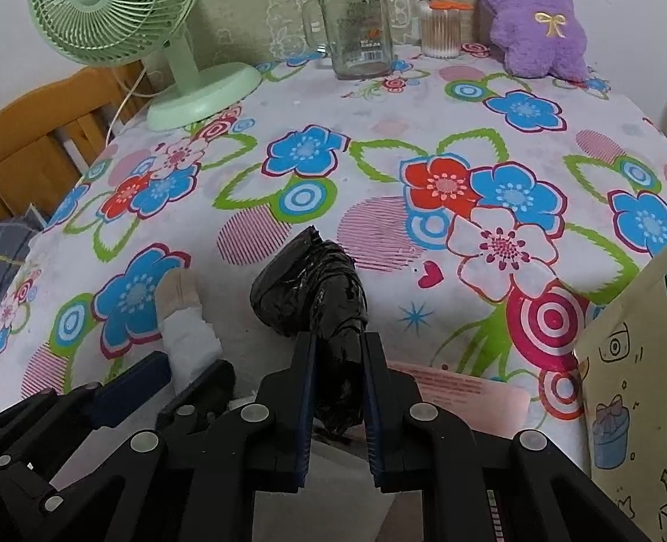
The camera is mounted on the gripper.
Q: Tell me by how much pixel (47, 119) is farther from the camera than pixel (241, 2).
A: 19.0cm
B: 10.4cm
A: B
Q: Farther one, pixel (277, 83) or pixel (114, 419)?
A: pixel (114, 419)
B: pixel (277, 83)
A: B
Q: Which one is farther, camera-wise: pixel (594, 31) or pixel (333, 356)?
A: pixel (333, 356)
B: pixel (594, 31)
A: B
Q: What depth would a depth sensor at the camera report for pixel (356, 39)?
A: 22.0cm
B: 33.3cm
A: B
